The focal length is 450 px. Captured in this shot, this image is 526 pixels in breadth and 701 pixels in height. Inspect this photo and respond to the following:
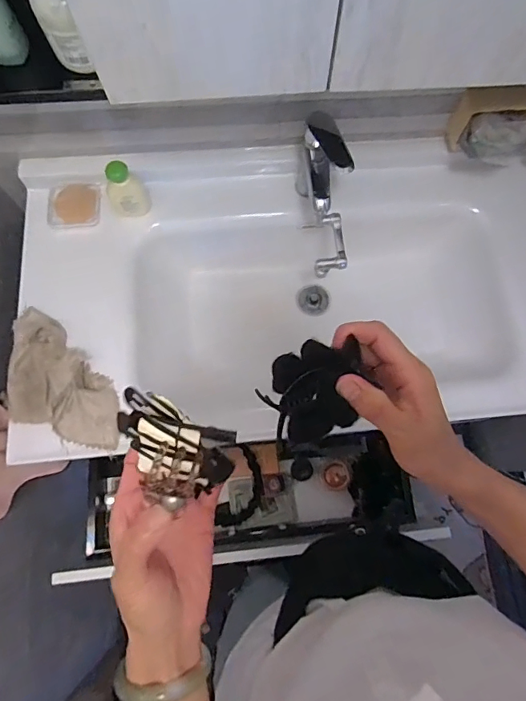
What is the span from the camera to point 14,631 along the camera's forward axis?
2.745 ft

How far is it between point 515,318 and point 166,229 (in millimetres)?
652

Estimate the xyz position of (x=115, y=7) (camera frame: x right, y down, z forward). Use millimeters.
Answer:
(-133, -314, 400)

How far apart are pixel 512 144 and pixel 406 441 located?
0.667 m

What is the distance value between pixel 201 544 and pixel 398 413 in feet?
0.593

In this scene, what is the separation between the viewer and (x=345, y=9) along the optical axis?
16.22 inches

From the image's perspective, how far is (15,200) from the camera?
0.876m

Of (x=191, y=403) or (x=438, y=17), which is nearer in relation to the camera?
(x=438, y=17)

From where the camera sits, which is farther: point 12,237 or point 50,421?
point 12,237

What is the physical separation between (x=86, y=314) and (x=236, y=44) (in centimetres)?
49.8

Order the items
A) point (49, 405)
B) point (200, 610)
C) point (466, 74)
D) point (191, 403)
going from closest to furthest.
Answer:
1. point (200, 610)
2. point (466, 74)
3. point (49, 405)
4. point (191, 403)

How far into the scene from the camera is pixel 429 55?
46.5 centimetres

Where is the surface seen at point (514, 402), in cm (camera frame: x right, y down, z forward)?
(44.8, 8.8, 78.8)

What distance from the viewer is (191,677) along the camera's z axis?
1.132 feet

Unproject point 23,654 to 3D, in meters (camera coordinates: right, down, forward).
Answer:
(-0.412, 0.522, 0.857)

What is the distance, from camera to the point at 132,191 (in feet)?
2.468

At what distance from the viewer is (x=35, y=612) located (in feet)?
2.927

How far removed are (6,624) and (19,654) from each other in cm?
7.7

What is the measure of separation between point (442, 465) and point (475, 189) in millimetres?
660

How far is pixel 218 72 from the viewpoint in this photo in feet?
1.540

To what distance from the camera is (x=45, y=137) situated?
76.3cm

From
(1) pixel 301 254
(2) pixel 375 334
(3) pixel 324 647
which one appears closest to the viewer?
(2) pixel 375 334

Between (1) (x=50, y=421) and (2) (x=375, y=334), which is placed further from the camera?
(1) (x=50, y=421)
